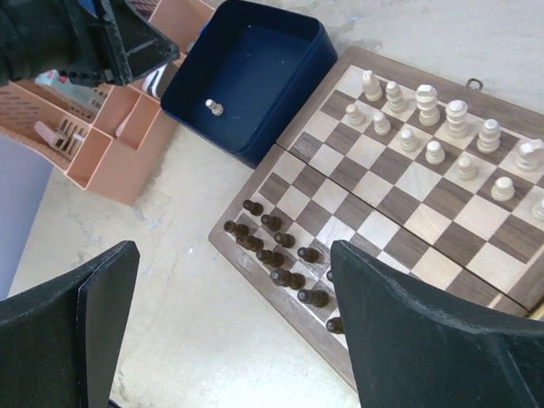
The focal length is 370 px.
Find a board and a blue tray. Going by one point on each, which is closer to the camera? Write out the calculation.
Board: at (351, 190), depth ≈ 37.9 cm
Blue tray: at (261, 59), depth ≈ 52.4 cm
Comparison: 37.9 < 52.4
Answer: board
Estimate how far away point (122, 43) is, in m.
0.319
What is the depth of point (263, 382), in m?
0.400
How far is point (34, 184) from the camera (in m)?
0.747
